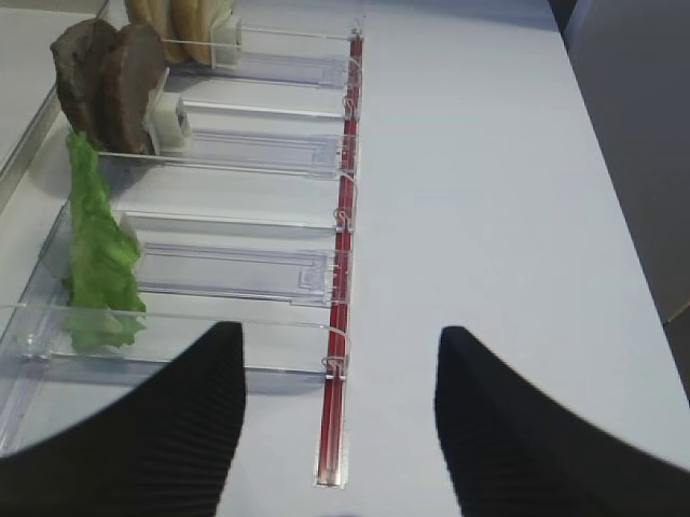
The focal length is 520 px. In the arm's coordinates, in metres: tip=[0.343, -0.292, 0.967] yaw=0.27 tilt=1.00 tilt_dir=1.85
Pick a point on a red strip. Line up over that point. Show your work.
Red strip: at (343, 270)
Going straight down, the gripper lands at: (350, 493)
Gap right in the image ~ -0.004 m
Gap up in the image ~ 0.132 m
Image right, in the arm's axes = (cos(yaw), sin(yaw)) = (cos(0.27), sin(0.27)) = (0.964, 0.267)
Image up, in the arm's axes = (-sin(yaw), cos(yaw)) = (-0.267, 0.964)
Move = gap right * image right + gap up * image up = -0.004 * (0.964, 0.267) + 0.132 * (-0.267, 0.964) = (-0.039, 0.126) m
New position = tip + move = (0.343, -0.292) + (-0.039, 0.126) = (0.304, -0.166) m
Length of the move = sqrt((-0.039)**2 + 0.126**2) = 0.132 m
Lined up already (within 0.02 m)? 0.132 >= 0.02, so no
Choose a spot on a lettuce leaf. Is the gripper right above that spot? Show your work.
Lettuce leaf: at (100, 253)
Going straight down, the gripper lands at: (350, 493)
Gap right in the image ~ -0.119 m
Gap up in the image ~ 0.092 m
Image right, in the arm's axes = (cos(yaw), sin(yaw)) = (cos(0.27), sin(0.27)) = (0.964, 0.267)
Image up, in the arm's axes = (-sin(yaw), cos(yaw)) = (-0.267, 0.964)
Move = gap right * image right + gap up * image up = -0.119 * (0.964, 0.267) + 0.092 * (-0.267, 0.964) = (-0.139, 0.057) m
New position = tip + move = (0.343, -0.292) + (-0.139, 0.057) = (0.204, -0.235) m
Length of the move = sqrt((-0.139)**2 + 0.057**2) = 0.150 m
Lined up (within 0.02 m)? 0.150 >= 0.02, so no
